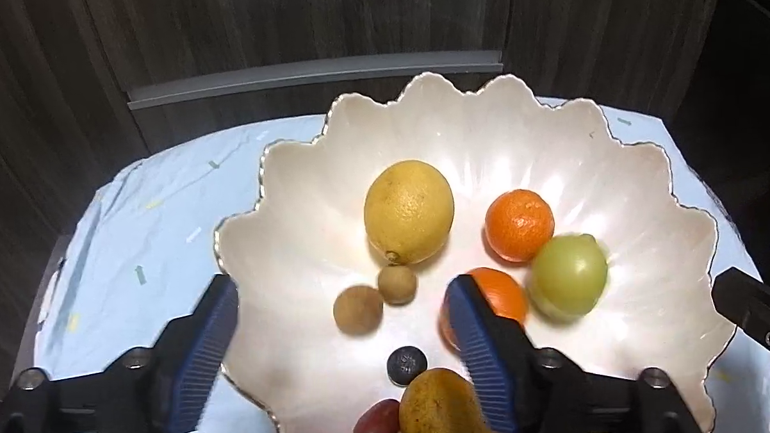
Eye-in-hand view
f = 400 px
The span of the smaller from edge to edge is 22 mm.
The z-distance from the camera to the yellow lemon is 207 mm.
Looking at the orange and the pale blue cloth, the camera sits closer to the orange.
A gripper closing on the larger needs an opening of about 26 mm.
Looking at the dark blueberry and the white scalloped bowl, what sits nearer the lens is the dark blueberry.
